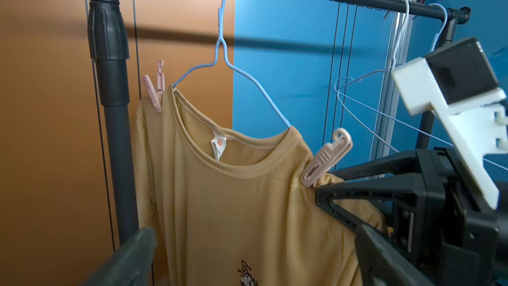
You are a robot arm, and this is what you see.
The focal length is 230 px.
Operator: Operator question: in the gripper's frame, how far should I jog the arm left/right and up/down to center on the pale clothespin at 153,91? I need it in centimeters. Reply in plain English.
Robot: Aligning the claw with the pale clothespin at 153,91 in the end effector's frame takes 16.7 cm left and 5.4 cm down.
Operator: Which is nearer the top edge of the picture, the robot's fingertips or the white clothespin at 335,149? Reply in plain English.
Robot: The white clothespin at 335,149 is closer to the top edge than the robot's fingertips.
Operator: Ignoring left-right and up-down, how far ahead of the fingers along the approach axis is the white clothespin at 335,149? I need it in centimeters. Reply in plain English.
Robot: Projected onto the approach axis, the distance from the fingertips to the white clothespin at 335,149 comes to 8.7 cm.
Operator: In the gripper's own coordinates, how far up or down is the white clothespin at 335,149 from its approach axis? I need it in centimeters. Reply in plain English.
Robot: The up/down move of the end effector in its own frame that lines it up with the white clothespin at 335,149 is 2.1 cm down.
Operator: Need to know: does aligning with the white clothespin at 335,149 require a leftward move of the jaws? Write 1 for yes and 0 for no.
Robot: 0
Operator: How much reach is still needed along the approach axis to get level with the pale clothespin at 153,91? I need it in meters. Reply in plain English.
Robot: The pale clothespin at 153,91 lies ahead of the gripper tips, along the gripper axis, by 0.280 m.
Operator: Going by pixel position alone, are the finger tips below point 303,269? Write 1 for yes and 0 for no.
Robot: 0.
